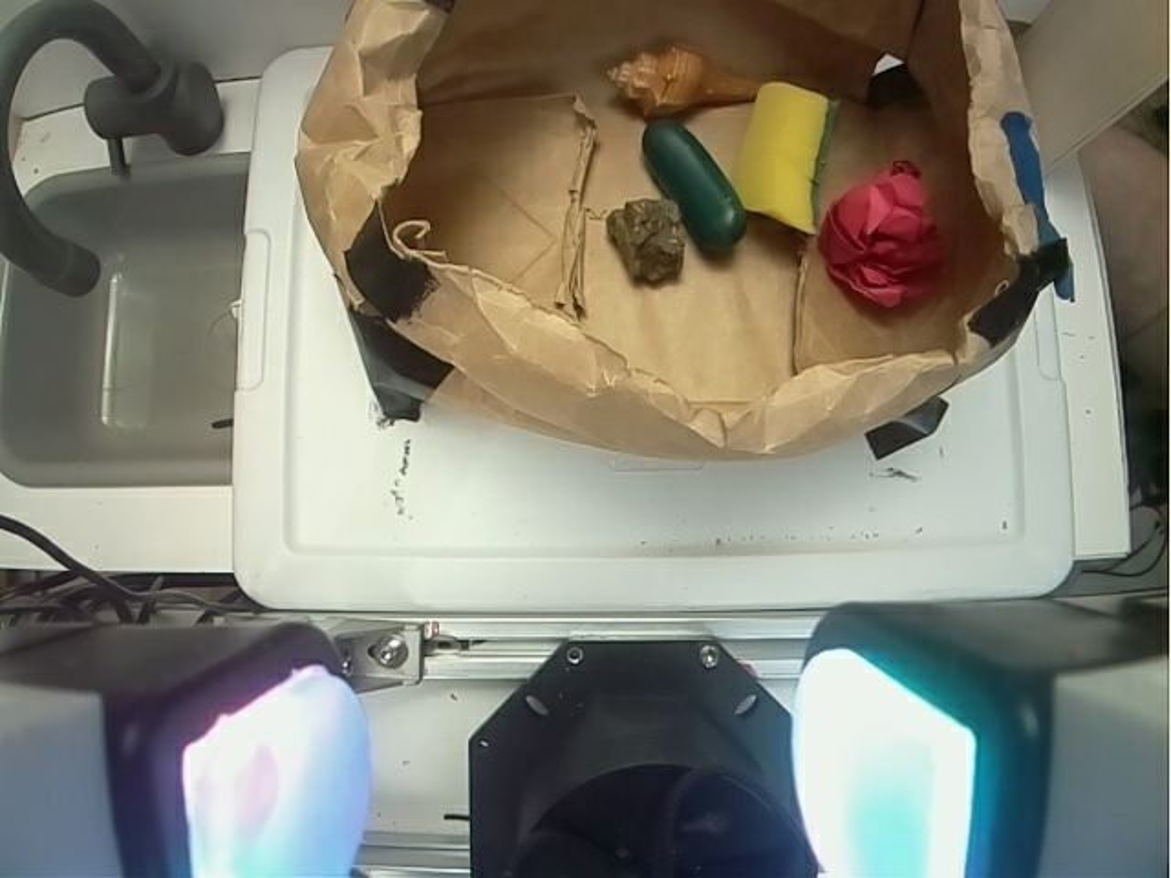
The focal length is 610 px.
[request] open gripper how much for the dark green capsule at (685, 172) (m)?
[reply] Roughly 0.024 m.
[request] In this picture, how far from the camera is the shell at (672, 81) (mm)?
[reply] Its depth is about 280 mm.
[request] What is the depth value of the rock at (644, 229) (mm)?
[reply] The rock at (644, 229) sits about 267 mm away.
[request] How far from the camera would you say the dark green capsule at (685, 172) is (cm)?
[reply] 27.8 cm, roughly.
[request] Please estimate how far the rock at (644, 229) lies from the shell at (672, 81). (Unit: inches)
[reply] 3.2 in
